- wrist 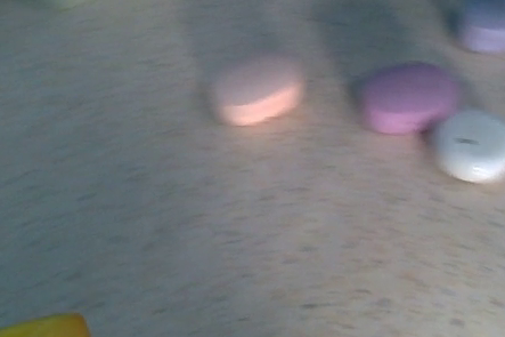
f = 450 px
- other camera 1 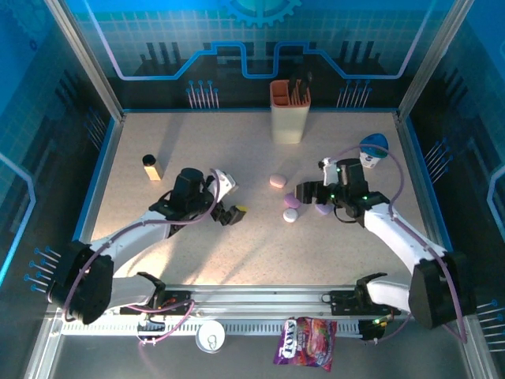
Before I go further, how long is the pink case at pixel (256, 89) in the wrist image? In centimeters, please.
5.9 centimetres.
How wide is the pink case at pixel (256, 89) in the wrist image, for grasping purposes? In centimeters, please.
3.8 centimetres.
